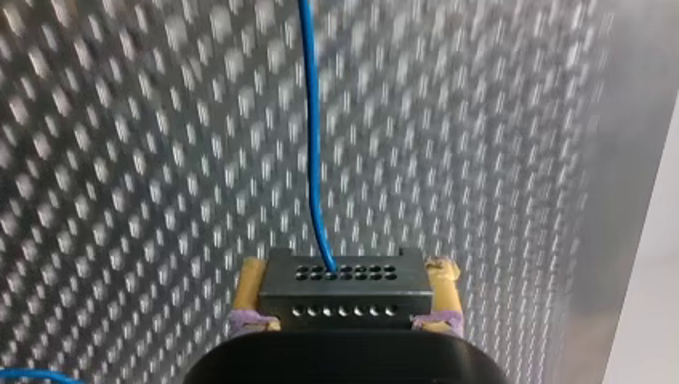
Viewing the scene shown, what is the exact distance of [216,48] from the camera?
0.633 ft

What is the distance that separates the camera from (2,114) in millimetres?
193

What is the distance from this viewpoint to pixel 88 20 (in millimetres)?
181

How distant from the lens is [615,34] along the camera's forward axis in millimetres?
220
